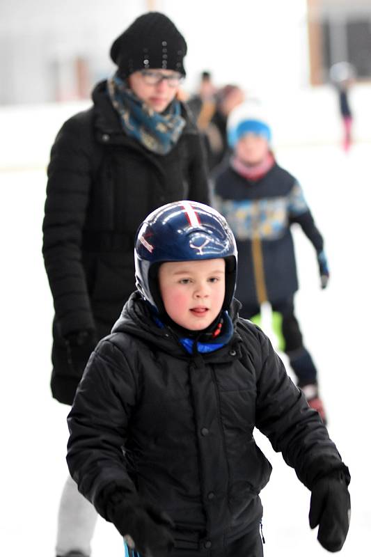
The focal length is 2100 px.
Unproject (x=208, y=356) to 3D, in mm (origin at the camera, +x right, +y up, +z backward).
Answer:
(40, -137, -3658)

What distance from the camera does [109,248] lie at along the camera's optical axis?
5.56 m

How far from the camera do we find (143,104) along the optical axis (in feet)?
18.2

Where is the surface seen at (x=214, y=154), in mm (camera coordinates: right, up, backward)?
(286, 1214, -20500)

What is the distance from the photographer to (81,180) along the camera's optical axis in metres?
5.39

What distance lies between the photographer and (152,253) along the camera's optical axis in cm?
367

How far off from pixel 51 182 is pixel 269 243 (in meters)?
3.28

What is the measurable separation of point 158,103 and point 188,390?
211 cm

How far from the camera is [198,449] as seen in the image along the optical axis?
3.60 metres

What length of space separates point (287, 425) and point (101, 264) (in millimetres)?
1915

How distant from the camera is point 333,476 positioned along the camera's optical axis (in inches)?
137

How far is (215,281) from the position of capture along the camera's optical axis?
3660mm

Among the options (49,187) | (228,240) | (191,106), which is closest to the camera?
(228,240)

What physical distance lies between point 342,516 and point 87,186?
2.23m

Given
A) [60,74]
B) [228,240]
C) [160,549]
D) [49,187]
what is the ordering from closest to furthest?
[160,549] → [228,240] → [49,187] → [60,74]

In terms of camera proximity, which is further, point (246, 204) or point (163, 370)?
point (246, 204)

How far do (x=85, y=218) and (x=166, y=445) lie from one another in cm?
202

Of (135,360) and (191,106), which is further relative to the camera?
(191,106)

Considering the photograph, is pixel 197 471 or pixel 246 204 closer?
pixel 197 471

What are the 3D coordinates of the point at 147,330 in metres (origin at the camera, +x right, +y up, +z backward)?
(-0.07, -0.09, -3.67)

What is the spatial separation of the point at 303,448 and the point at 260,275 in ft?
16.2

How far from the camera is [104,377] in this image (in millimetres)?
3574

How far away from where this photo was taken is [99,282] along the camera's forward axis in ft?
18.3
